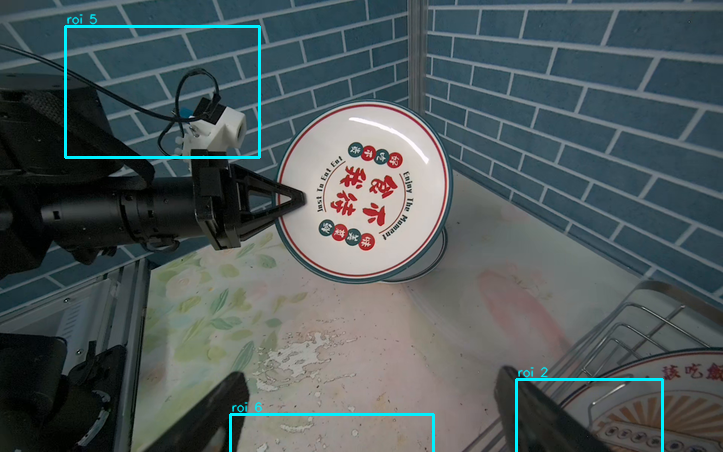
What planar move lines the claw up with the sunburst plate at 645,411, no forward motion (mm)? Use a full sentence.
Relative to where the gripper currently aims, the sunburst plate at 645,411 lies 245 mm right and 139 mm down.

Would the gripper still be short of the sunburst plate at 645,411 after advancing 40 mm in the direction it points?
Yes.

